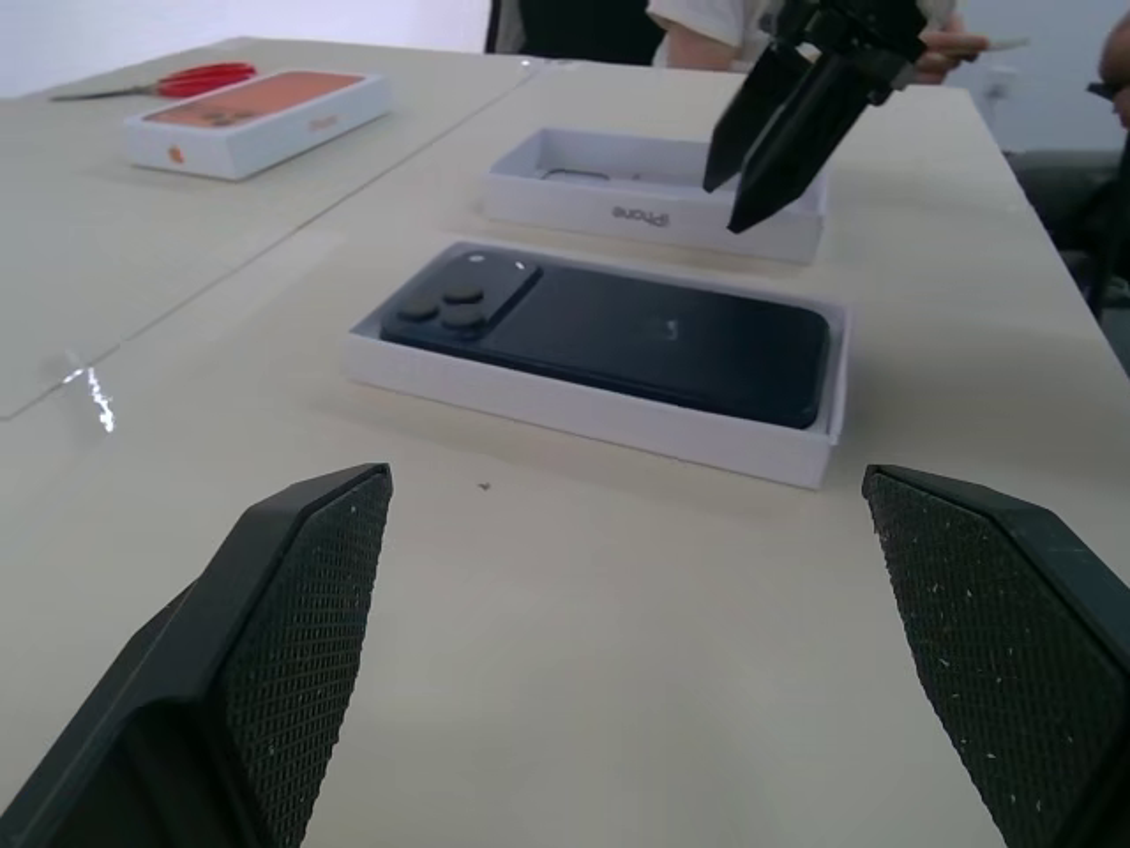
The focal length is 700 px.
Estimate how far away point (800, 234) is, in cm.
33.8
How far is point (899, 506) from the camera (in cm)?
9.2
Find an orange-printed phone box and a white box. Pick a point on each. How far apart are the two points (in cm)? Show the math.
Orange-printed phone box: at (237, 131), depth ≈ 42.0 cm
White box: at (558, 195), depth ≈ 36.6 cm
Offset in the image plane ≈ 20.5 cm
Depth offset = 42.0 - 36.6 = 5.4 cm
Straight-line distance = √(offset in the image plane² + depth offset²) = √(20.5² + 5.4²) = 21.2 cm
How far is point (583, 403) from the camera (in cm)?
22.9
